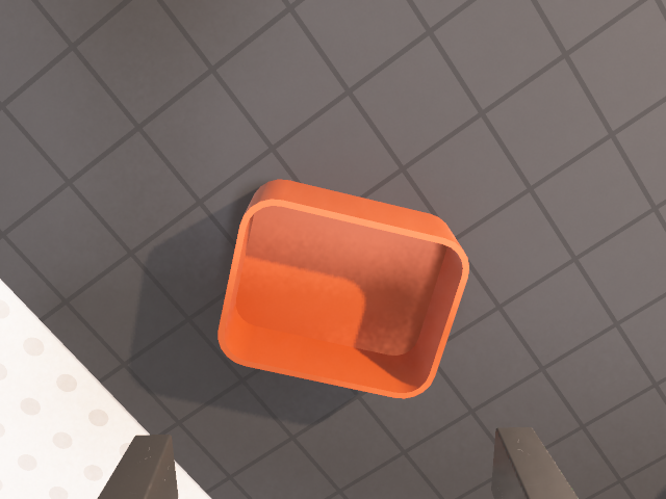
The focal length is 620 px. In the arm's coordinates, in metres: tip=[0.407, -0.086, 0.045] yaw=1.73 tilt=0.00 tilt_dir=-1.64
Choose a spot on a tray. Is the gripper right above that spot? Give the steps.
Tray: pixel (341, 290)
Spot straight below the gripper: (331, 272)
Error right in the image ≈ 0.004 m
Error up in the image ≈ -0.010 m
Image right, in the arm's axes = (cos(yaw), sin(yaw)) = (cos(1.73), sin(1.73)) = (-0.159, 0.987)
Image up, in the arm's axes = (-sin(yaw), cos(yaw)) = (-0.987, -0.159)
Move = error right × image right + error up × image up = 0.004 × (-0.159, 0.987) + (-0.010) × (-0.987, -0.159) = (0.009, 0.006) m
Goal = tip + move = (0.407, -0.086) + (0.009, 0.006) = (0.416, -0.080) m
Length of the move = √(0.009² + 0.006²) = 0.011 m
Lined up (within 0.02 m)? 0.011 < 0.02, so yes
